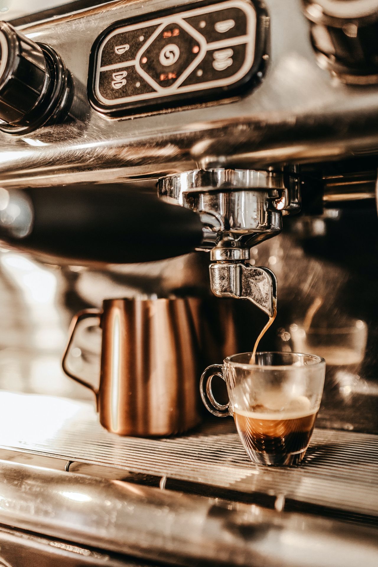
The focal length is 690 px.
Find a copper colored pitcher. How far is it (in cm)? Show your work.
Position in the image: (145, 364)
Edges: (135, 299), (155, 434)
Size in the image = sqrt((155 - 135)^2 + (434 - 299)^2) = 136 px
Actual size ≈ 9.7 cm
Distance = focal length * actual size / size in the image = 690 * 9.7 / 136 = 49.2 cm
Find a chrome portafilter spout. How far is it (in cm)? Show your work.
Position in the image: (237, 223)
Edges: (221, 168), (269, 316)
Size in the image = sqrt((269 - 221)^2 + (316 - 168)^2) = 156 px
Actual size ≈ 8.9 cm
Distance = focal length * actual size / size in the image = 690 * 8.9 / 156 = 39.4 cm
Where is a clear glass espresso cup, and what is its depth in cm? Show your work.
Position in the image: (269, 402)
Edges: (228, 356), (307, 446)
Size in the image = sqrt((307 - 228)^2 + (446 - 356)^2) = 120 px
Actual size ≈ 7.4 cm
Distance = focal length * actual size / size in the image = 690 * 7.4 / 120 = 42.5 cm
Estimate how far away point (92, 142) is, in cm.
39.6
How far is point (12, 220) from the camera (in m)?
0.41
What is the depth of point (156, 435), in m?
0.48
